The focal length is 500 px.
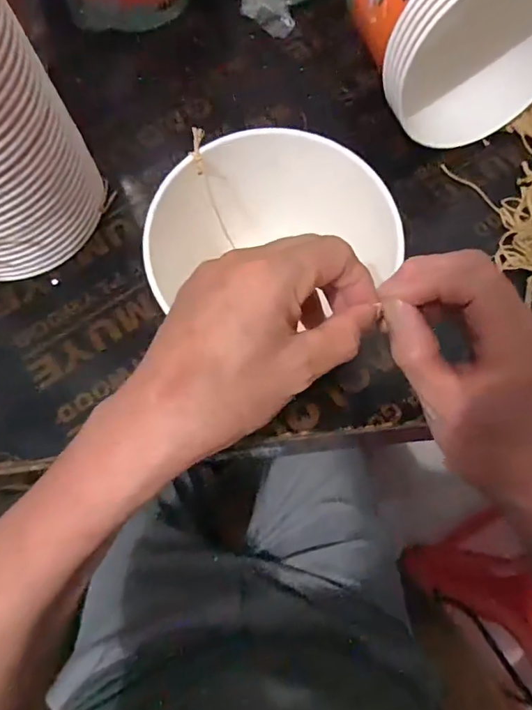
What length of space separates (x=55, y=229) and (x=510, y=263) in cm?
41.5

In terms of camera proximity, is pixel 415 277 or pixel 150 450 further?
pixel 415 277

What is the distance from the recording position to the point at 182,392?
9.09 inches

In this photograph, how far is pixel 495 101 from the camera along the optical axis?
48.3 cm

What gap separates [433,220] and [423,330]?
253 millimetres

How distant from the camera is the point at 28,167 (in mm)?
412

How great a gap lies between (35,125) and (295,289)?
0.302m

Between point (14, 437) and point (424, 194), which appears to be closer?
point (14, 437)

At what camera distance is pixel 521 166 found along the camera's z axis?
0.490m

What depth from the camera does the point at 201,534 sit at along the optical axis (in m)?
0.637

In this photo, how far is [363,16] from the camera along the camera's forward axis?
0.464 metres

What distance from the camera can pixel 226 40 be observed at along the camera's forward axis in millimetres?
586

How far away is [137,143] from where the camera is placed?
545mm

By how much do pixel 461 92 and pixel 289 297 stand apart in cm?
39.7

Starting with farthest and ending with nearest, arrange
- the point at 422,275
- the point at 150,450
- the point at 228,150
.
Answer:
1. the point at 228,150
2. the point at 422,275
3. the point at 150,450

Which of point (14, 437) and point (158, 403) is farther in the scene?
point (14, 437)

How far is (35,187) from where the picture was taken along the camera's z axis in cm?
42.5

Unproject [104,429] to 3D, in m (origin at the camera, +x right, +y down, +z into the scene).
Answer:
(-0.077, 0.035, 0.246)

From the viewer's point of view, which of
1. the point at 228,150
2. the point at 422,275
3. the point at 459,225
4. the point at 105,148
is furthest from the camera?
the point at 105,148

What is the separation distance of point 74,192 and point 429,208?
33.7cm

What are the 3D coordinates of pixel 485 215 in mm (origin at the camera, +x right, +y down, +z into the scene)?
(215, -136, 479)

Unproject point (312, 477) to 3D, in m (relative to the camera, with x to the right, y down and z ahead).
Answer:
(0.060, 0.155, 0.639)

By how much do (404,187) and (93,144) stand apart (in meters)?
0.333
